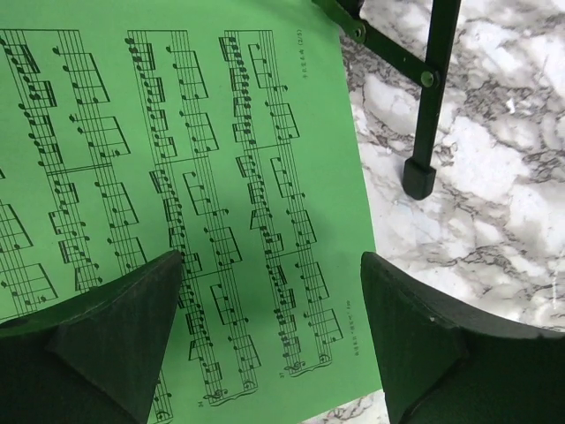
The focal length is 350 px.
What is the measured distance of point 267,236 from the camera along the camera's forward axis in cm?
16.5

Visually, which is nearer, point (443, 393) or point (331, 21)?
point (443, 393)

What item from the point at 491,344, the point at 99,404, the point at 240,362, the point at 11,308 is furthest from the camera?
the point at 240,362

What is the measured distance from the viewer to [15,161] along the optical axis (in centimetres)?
13.3

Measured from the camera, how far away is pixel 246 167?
0.529ft

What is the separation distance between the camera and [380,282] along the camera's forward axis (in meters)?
0.120

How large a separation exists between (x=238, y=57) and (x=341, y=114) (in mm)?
57

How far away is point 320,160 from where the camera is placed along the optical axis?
0.565 ft

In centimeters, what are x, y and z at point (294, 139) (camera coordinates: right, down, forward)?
(0.4, -3.7, 16.8)

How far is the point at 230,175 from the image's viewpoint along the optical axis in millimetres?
159

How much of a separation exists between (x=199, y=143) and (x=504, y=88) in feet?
0.603

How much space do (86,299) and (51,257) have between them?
62mm

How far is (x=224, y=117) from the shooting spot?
0.516ft

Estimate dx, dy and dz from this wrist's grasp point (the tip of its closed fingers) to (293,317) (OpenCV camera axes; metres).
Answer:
(0.011, 0.031, 0.021)

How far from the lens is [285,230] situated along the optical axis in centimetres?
16.8

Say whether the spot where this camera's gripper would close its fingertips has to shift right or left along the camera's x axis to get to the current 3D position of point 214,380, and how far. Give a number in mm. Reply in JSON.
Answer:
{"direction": "left", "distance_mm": 26}

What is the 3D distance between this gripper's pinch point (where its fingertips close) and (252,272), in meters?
0.018

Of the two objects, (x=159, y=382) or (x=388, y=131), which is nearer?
(x=159, y=382)

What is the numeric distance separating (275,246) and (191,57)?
9.3 centimetres

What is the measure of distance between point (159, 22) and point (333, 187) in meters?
0.108

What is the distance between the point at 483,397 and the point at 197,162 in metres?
0.132

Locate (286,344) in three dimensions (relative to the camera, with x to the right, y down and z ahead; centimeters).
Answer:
(0.1, 6.3, 17.0)

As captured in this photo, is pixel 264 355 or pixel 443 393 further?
pixel 264 355

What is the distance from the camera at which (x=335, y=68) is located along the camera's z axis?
173 millimetres

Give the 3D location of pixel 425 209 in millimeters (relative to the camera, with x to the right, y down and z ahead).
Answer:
(78, -4, 192)

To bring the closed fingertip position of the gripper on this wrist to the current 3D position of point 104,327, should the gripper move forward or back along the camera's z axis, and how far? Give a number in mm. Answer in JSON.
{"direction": "back", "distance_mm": 63}

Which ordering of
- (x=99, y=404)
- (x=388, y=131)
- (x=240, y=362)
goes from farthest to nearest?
(x=388, y=131)
(x=240, y=362)
(x=99, y=404)
